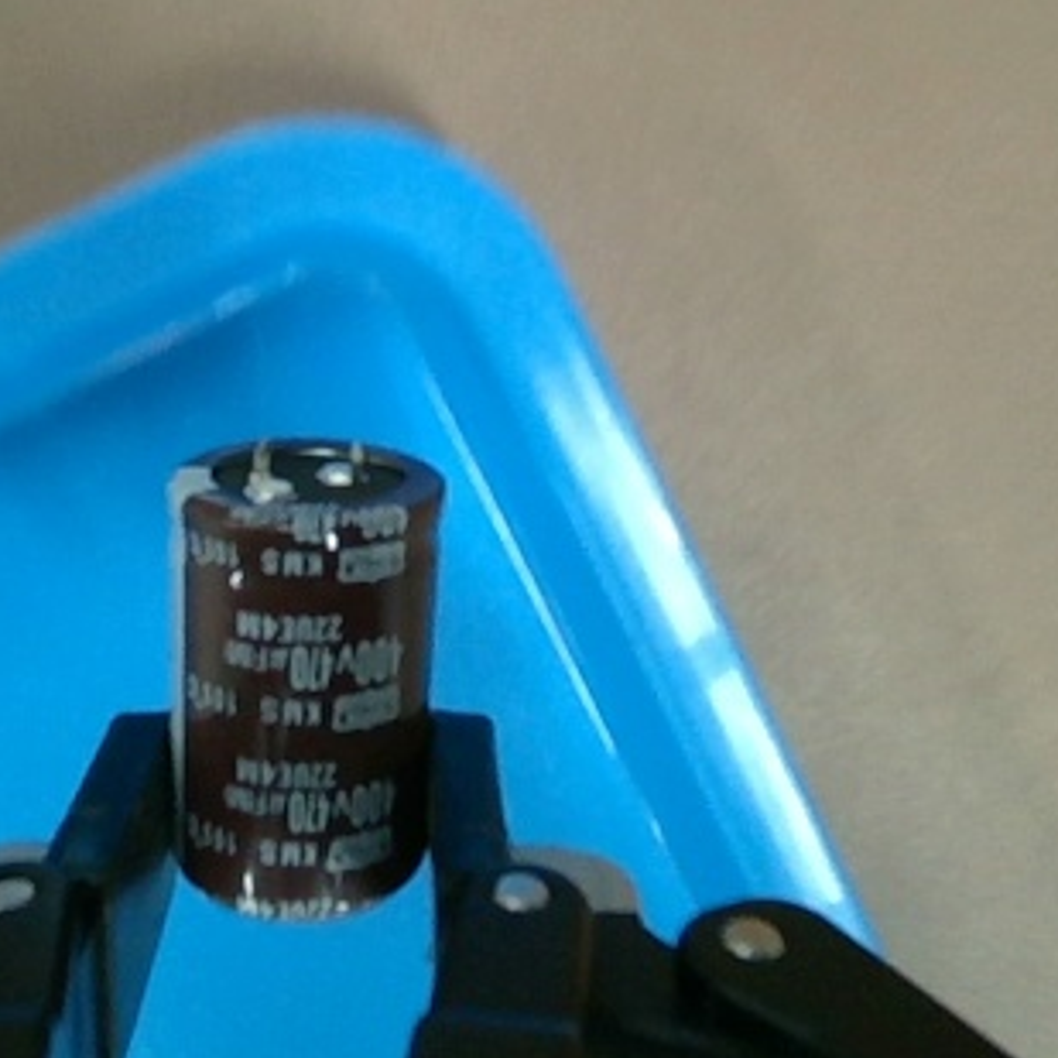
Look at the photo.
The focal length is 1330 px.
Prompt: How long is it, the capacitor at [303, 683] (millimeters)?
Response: 52

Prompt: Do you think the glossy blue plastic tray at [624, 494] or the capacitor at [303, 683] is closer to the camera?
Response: capacitor

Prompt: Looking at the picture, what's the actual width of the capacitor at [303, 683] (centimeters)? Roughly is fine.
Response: 3

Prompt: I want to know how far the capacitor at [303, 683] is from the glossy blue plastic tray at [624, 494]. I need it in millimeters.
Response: 66

